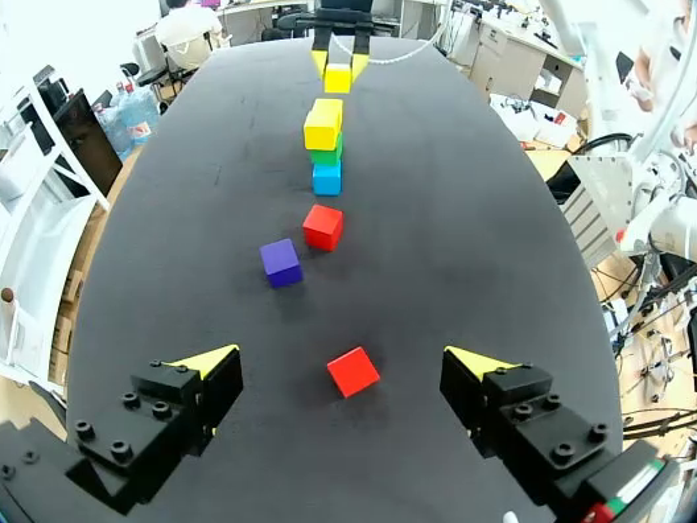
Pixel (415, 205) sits 12.5 inches from the camera.
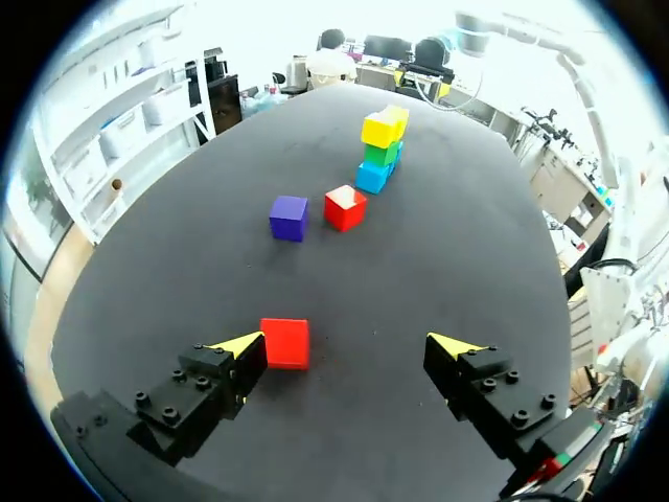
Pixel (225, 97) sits 48.2 inches from the camera.
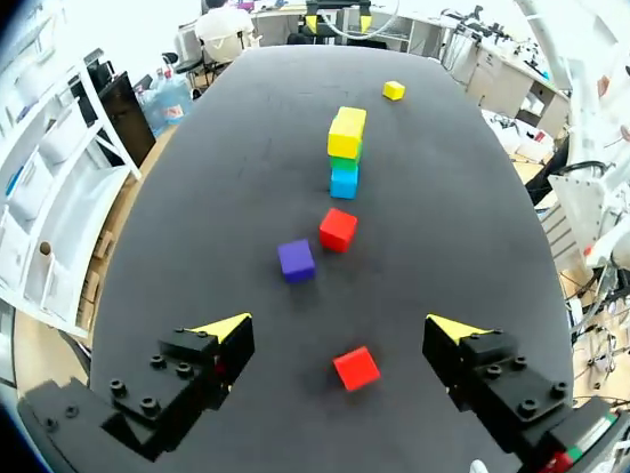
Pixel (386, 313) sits 8.9 inches from the camera.
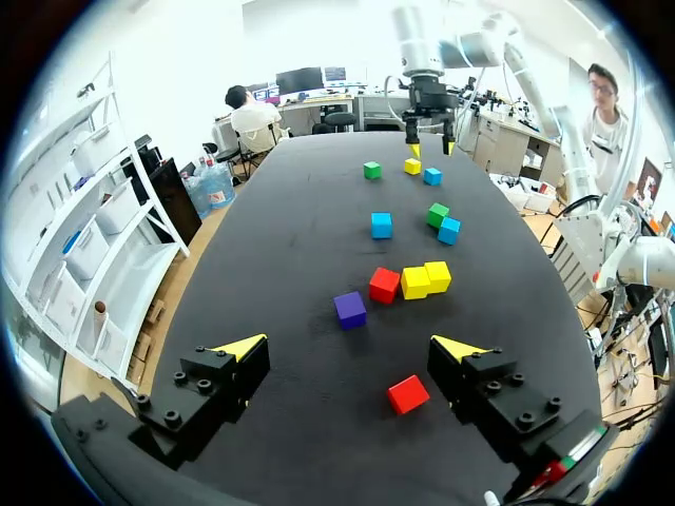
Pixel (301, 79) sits 83.3 inches from the camera.
